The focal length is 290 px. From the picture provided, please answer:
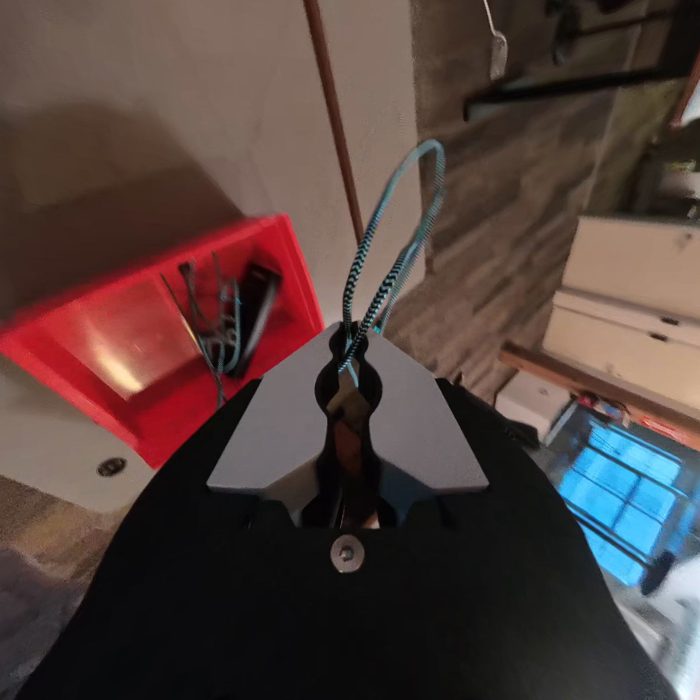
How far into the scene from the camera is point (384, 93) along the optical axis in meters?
0.448

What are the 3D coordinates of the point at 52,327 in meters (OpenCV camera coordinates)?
(-0.323, -0.025, 0.319)

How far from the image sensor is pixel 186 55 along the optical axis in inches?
11.71

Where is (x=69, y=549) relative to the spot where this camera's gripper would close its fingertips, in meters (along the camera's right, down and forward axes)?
(-1.123, 0.814, 1.024)

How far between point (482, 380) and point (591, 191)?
90.78 inches

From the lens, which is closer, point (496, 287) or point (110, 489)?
point (110, 489)

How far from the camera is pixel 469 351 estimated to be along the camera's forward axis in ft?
9.492

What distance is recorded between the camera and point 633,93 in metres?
2.719

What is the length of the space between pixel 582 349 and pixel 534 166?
305.8cm

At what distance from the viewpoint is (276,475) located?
2.62 inches

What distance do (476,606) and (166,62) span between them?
0.453 meters

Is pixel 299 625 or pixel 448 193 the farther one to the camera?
pixel 448 193

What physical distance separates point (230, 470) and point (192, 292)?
364mm

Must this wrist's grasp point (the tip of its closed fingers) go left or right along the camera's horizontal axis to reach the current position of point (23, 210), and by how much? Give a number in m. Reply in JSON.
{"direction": "left", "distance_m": 0.303}

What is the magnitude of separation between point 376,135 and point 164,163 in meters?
0.319

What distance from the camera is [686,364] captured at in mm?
3282

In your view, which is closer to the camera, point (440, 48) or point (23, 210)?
point (23, 210)

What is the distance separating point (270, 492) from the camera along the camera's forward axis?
0.064 m

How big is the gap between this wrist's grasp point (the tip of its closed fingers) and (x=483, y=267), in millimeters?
2512

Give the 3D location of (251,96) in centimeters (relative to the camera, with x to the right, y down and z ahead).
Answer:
(-11.6, -29.8, 34.6)

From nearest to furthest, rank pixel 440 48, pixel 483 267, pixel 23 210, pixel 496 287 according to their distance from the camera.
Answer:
pixel 23 210 → pixel 440 48 → pixel 483 267 → pixel 496 287

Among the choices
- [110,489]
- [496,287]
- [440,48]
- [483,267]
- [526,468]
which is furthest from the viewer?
[496,287]

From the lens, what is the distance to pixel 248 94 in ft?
1.124

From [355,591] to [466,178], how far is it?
2118 mm

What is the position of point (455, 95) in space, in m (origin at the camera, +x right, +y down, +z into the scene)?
(0.517, -1.241, 1.433)

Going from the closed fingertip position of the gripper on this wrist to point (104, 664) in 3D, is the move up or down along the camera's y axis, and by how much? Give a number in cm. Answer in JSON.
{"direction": "down", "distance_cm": 5.6}

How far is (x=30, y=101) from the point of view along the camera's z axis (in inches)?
9.85
